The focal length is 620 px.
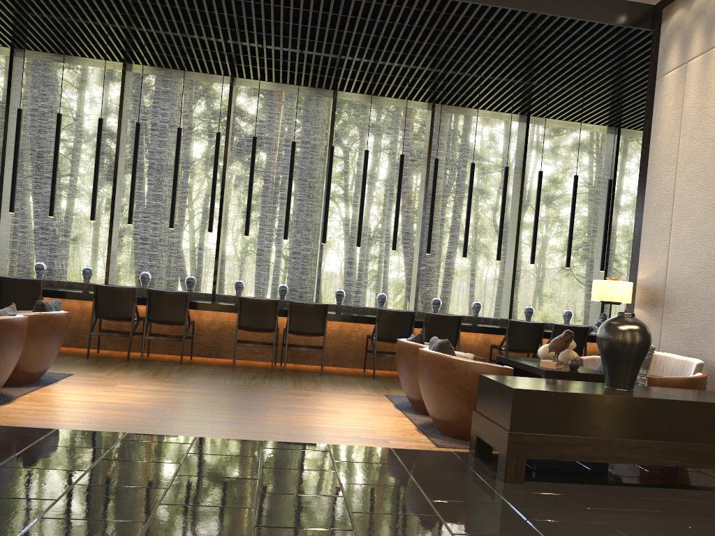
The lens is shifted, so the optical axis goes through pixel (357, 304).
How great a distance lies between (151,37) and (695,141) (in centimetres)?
636

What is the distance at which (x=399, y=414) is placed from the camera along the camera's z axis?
5.13 metres

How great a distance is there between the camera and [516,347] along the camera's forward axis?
7557mm

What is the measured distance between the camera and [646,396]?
355 centimetres

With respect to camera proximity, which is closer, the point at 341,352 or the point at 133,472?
the point at 133,472

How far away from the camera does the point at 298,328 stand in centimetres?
721

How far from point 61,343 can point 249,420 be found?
1921 millimetres

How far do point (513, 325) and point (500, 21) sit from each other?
3397 millimetres

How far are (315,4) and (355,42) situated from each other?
0.79 metres

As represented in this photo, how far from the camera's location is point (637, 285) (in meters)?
6.25

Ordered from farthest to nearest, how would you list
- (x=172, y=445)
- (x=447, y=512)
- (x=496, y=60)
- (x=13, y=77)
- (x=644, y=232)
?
(x=13, y=77) → (x=496, y=60) → (x=644, y=232) → (x=172, y=445) → (x=447, y=512)

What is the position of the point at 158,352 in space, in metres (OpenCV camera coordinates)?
(-2.48, 0.59, 7.73)

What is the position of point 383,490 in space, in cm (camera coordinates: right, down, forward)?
(13, 91, 304)

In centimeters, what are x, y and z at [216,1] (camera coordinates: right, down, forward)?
(-152, -327, 666)

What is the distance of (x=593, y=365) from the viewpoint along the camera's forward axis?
5857mm

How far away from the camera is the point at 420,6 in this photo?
6468mm

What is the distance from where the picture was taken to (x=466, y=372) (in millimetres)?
4207

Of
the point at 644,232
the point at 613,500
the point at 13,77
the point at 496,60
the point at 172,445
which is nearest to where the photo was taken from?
the point at 613,500

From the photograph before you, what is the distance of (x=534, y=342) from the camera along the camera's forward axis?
758 cm

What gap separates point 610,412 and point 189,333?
5.57m

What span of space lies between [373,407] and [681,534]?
2.89 metres

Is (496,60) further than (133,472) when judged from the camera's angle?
Yes

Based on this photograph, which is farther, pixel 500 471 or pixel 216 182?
pixel 216 182
